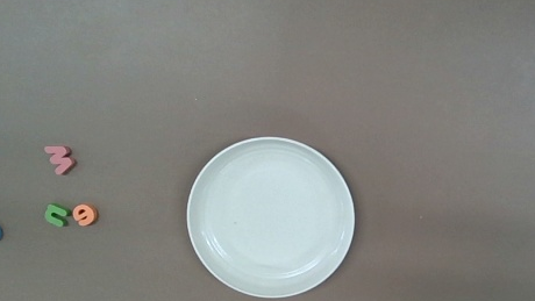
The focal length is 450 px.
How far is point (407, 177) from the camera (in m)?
0.551
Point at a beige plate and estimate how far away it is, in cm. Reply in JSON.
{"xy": [270, 215], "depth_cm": 55.5}
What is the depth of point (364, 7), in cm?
50.9
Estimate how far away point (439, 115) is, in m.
0.536
